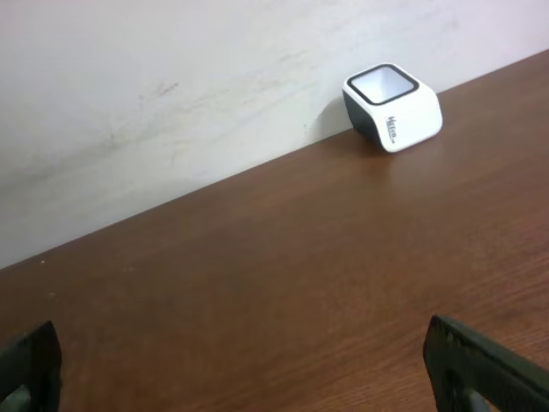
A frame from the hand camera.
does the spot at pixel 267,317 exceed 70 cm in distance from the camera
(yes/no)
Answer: no
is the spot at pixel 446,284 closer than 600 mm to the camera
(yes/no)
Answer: yes
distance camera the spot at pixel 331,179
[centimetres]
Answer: 52.4 cm
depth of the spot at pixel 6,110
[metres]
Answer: 0.529 m
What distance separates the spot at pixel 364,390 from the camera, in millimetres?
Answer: 263 mm
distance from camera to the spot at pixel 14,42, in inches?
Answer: 19.4 in
